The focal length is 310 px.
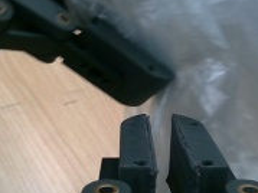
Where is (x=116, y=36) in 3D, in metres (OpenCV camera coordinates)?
(-0.005, -0.022, 0.118)

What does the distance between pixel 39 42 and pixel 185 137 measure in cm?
5.9

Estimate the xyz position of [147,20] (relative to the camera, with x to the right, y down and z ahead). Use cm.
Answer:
(0.7, -2.8, 11.9)

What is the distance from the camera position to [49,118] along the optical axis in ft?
1.294

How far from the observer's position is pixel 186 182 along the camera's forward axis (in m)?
0.079

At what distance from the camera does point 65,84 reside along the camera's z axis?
45.2 cm

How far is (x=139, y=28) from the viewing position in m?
0.120

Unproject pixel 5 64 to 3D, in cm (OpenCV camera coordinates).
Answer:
(-17.9, -4.6, 45.9)

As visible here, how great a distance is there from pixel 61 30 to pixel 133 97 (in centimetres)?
3.9

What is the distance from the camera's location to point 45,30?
10.7 cm

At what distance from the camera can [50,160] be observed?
1.136ft

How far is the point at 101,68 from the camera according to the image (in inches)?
4.61

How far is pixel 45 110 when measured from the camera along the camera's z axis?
0.405m

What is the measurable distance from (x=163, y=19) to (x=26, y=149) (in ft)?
0.920

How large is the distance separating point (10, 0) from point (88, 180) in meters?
0.264

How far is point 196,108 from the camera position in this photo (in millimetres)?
110
